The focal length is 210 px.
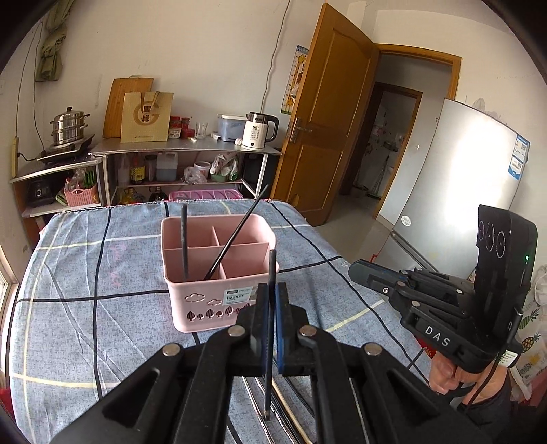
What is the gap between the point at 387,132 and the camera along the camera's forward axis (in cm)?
303.8

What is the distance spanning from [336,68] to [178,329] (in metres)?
1.68

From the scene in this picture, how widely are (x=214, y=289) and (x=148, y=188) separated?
1.45 m

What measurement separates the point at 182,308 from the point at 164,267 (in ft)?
0.19

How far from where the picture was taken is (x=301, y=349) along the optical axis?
2.92 inches

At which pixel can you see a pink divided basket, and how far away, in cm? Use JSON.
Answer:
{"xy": [218, 273], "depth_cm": 27.4}

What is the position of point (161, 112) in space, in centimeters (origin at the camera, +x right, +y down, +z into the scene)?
(-64.3, -72.8, 96.9)

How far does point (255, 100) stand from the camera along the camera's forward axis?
1423 mm

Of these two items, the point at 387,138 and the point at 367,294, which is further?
the point at 387,138

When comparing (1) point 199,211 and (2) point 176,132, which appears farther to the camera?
(2) point 176,132

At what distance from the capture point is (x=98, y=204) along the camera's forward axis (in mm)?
896

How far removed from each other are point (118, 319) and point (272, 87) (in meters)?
1.79

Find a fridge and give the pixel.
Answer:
(454,191)

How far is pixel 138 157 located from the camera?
45.41 inches

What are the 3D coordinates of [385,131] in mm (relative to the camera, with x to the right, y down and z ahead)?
(2049, -1847, 3022)

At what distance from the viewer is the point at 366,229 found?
243.7 centimetres

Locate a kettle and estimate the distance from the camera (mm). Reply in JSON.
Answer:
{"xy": [258, 131], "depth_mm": 1156}

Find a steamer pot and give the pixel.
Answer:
(68,126)

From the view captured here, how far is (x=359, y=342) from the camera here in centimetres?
31.4

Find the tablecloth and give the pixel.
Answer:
(85, 307)

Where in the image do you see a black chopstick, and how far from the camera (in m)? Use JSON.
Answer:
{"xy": [270, 273], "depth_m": 0.132}

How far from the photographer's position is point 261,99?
143.8 centimetres

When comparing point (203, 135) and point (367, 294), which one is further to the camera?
point (203, 135)
